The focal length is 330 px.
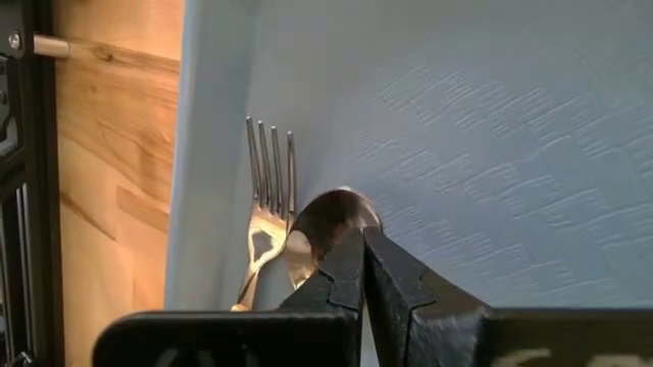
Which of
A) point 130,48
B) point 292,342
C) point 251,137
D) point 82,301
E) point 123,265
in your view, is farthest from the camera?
point 82,301

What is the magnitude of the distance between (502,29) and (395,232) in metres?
0.076

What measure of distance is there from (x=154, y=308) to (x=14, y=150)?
0.155 meters

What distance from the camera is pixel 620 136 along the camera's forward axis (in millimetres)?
89

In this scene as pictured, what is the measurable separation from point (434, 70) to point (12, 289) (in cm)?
40.3

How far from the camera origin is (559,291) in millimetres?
102

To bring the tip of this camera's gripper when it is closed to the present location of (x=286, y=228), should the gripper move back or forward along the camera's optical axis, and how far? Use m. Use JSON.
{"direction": "forward", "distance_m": 0.040}

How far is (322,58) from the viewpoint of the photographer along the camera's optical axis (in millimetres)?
130

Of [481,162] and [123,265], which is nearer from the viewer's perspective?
[481,162]

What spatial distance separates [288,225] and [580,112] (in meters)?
0.113

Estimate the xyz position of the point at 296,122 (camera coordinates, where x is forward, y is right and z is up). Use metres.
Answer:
(0.141, -0.015, 0.026)

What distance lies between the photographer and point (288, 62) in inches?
5.43

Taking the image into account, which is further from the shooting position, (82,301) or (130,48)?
(82,301)

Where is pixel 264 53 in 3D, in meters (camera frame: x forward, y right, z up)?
(0.143, -0.029, 0.057)

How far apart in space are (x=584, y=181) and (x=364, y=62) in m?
0.080

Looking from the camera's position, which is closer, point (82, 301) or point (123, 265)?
point (123, 265)

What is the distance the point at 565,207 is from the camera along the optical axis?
0.098m

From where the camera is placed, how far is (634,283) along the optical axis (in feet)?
0.303

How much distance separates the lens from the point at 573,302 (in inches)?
3.95

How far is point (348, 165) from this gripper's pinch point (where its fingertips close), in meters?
0.035

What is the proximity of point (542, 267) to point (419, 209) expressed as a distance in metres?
0.042

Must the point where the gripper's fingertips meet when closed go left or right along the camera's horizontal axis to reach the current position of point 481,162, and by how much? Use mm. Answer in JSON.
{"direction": "right", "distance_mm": 38}

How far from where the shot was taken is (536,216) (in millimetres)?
102

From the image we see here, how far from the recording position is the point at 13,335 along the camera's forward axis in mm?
314

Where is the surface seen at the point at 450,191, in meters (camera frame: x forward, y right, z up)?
(0.114, 0.040, -0.002)

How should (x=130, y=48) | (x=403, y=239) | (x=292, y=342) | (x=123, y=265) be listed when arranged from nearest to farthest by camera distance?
(x=292, y=342), (x=403, y=239), (x=130, y=48), (x=123, y=265)

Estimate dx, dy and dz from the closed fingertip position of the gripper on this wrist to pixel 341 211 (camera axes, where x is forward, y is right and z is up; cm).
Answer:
(2.2, -0.7, 0.8)
